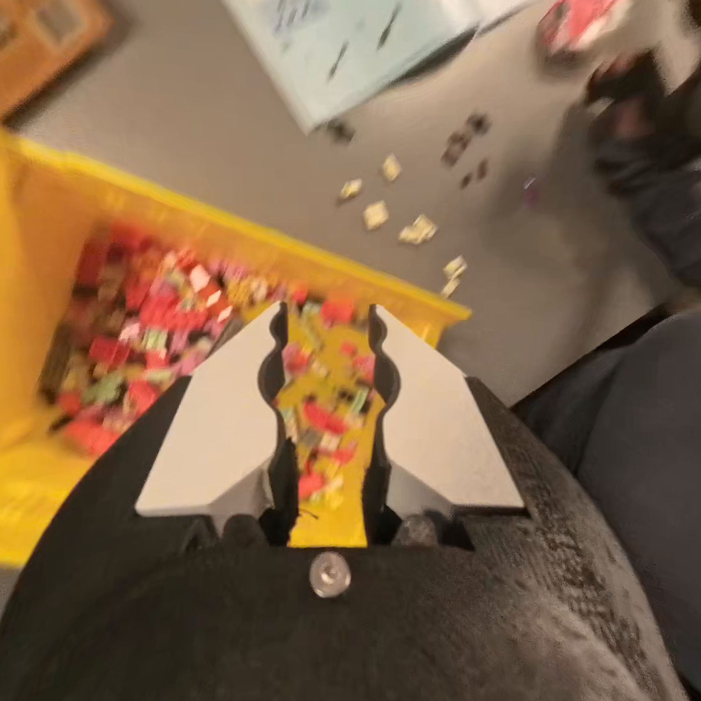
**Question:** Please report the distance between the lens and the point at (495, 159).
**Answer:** around 33.9 cm

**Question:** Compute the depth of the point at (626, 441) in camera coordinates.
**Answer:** around 34.1 cm

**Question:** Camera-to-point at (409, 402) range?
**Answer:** around 8.7 cm

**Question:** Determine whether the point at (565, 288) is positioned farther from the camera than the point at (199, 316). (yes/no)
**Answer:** yes

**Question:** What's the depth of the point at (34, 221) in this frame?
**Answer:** around 19.5 cm

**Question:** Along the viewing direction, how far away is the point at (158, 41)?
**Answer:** around 24.7 cm

